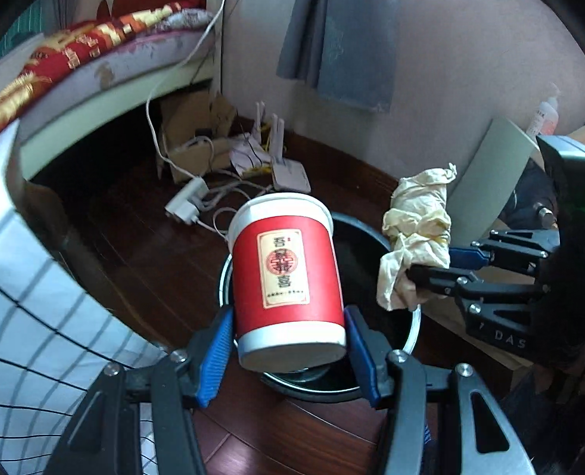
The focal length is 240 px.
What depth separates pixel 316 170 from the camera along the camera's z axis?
2.619 ft

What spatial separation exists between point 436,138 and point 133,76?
2.956 ft

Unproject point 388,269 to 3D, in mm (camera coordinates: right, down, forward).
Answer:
(64, 21, 149)

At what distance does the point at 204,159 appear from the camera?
0.675 m

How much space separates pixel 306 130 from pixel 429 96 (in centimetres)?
44.0

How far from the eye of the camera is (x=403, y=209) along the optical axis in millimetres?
168

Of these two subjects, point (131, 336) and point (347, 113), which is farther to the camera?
point (347, 113)

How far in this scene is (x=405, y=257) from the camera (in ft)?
0.505

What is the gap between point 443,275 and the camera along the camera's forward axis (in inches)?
5.27

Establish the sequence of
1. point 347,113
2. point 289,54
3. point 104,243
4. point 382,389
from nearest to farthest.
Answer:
point 382,389
point 289,54
point 104,243
point 347,113

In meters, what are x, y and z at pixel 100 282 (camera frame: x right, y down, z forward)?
(-0.394, 0.087, 0.364)

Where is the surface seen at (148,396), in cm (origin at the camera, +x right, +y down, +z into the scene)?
(-4.9, 5.4, 5.6)

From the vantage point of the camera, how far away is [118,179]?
686 mm

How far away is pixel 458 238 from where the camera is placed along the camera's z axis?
1.701 ft

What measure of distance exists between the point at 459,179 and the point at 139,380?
0.815 metres

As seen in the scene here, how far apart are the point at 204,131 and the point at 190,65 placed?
27.5 cm

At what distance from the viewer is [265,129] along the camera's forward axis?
814mm

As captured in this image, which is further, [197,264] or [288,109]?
[288,109]

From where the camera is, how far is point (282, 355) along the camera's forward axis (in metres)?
0.092

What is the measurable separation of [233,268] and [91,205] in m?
0.834

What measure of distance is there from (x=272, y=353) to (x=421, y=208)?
144 millimetres

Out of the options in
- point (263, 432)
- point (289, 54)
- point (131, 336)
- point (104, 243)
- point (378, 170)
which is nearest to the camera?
point (131, 336)

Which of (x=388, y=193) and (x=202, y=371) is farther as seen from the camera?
(x=388, y=193)
